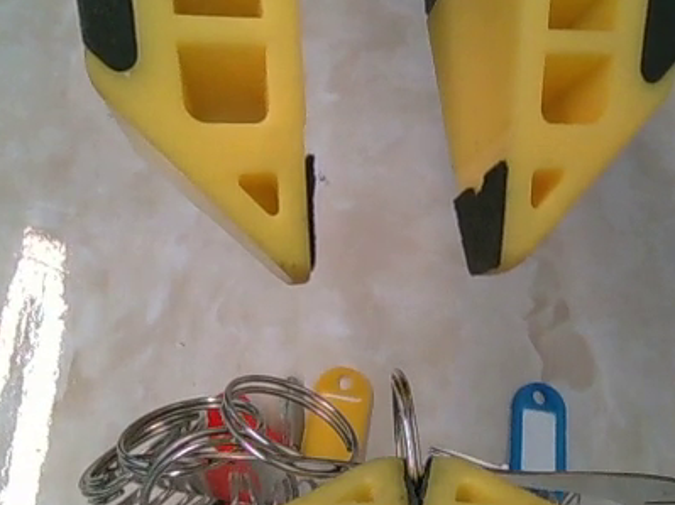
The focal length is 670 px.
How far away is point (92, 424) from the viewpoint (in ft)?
0.823

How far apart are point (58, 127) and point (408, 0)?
0.594 feet

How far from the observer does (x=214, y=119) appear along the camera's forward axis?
10.0 cm

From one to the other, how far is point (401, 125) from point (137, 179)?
120 millimetres

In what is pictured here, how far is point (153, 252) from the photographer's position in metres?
0.279

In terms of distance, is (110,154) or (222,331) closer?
(222,331)

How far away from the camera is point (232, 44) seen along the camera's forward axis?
0.274 feet

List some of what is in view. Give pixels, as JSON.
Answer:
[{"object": "thin grey metal keyring", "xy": [405, 426]}]

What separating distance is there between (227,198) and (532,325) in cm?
21.5

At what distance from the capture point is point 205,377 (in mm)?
260

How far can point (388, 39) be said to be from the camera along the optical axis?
33.4 cm

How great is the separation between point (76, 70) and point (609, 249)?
25.5 centimetres

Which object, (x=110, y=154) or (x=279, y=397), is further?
(x=110, y=154)

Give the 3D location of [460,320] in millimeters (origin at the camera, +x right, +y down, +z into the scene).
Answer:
(52, 28, 276)

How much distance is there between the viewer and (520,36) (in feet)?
0.290

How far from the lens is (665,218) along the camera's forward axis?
0.303m

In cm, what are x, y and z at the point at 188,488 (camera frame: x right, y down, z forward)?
(-4.6, 7.4, 21.4)

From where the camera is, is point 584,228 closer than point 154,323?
No
